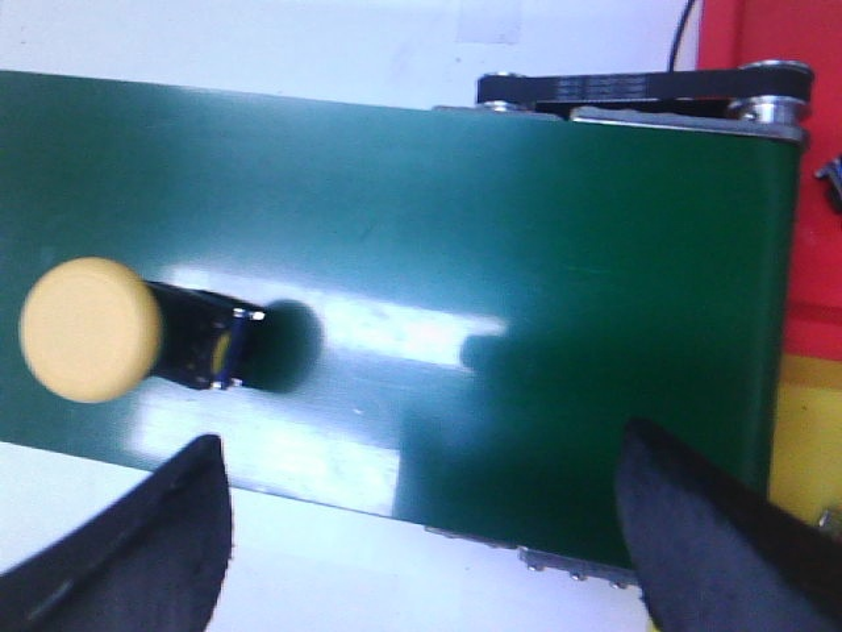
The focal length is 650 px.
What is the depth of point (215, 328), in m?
0.201
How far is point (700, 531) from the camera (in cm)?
8.6
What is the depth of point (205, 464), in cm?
10.2
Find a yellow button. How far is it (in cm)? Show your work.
Pixel: (92, 325)
Opposite edges: (58, 266), (121, 393)
Size in the image = √((121 − 58)² + (393 − 266)²) = 142 px
True size ≈ 3.7 cm
Distance from the camera = focal length × true size / size in the image = 650 × 3.7 / 142 = 16.9 cm
